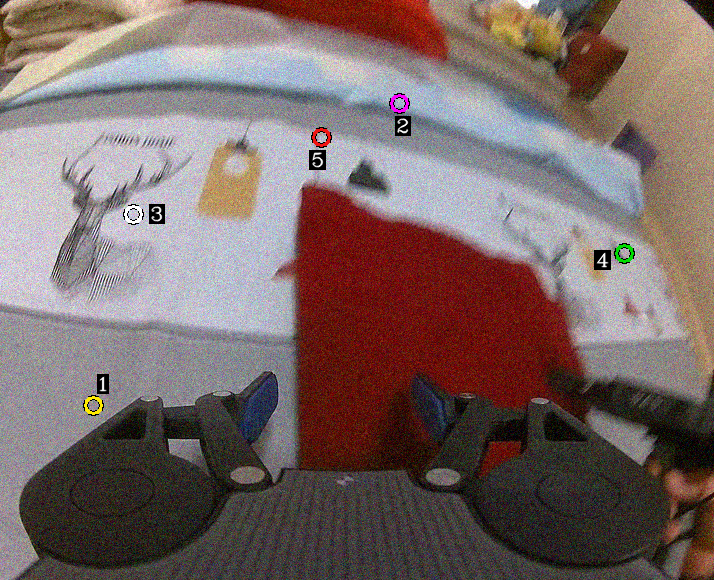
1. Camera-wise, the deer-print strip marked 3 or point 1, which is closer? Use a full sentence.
In the depth comparison of the deer-print strip marked 3 and point 1, the closer one is point 1.
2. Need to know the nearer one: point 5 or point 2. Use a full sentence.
Between point 2 and point 5, the nearer to the camera turns out to be point 5.
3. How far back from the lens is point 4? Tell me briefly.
Along the camera's viewing axis, point 4 is 23.7 inches out.
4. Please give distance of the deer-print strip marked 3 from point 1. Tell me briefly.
Straight-line distance, the deer-print strip marked 3 to point 1: 8.1 inches.
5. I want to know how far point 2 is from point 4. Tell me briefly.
As the crow flies, point 2 to point 4 is 25.2 inches.
